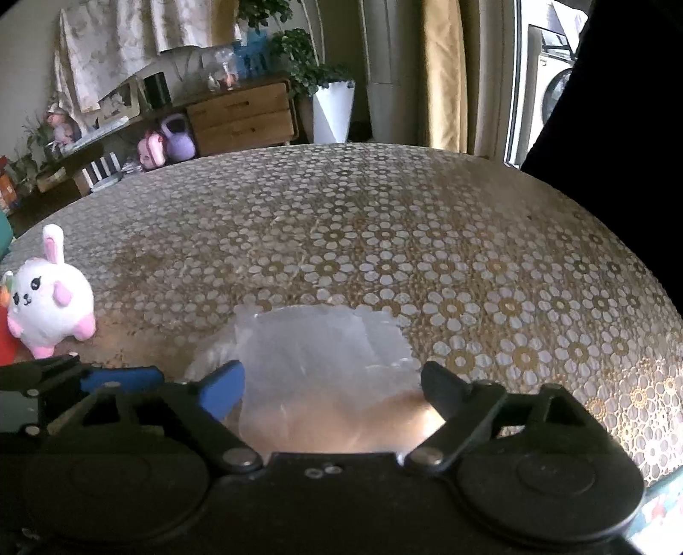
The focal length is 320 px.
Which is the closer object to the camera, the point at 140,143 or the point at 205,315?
the point at 205,315

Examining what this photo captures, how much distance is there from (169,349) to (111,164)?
6.198ft

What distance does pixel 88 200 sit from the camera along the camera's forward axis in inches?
19.89

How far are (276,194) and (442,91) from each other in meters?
1.15

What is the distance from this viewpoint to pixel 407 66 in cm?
114.3

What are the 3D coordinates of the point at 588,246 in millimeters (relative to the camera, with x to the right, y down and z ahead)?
(262, -46, 249)

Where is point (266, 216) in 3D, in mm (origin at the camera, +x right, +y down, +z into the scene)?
(-74, -81, 332)

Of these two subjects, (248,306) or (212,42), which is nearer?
(248,306)

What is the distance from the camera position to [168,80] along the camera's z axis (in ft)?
4.36

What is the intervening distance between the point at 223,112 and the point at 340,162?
122.4 centimetres

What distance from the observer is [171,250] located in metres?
0.31

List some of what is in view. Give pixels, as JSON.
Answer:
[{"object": "clear bag", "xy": [325, 342]}]

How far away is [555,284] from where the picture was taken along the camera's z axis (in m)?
0.22

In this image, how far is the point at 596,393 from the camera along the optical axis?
0.496 feet

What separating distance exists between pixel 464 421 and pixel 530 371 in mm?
144

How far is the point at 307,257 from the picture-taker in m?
0.28

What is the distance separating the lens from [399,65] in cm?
114.5

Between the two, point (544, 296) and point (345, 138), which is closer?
point (544, 296)
